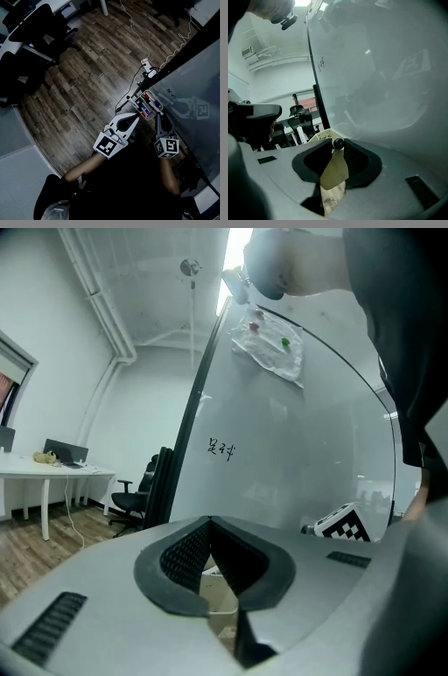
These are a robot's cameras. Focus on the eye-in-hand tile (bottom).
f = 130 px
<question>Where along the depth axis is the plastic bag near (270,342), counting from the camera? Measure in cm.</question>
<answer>around 29.5 centimetres</answer>
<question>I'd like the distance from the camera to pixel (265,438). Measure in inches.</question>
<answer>around 10.0 inches</answer>
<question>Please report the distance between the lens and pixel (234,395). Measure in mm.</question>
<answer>around 249 millimetres</answer>
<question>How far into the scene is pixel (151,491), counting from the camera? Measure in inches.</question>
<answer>around 7.3 inches</answer>
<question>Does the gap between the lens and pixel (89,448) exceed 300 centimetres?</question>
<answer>no</answer>
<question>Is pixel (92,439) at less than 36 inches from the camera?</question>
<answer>no</answer>
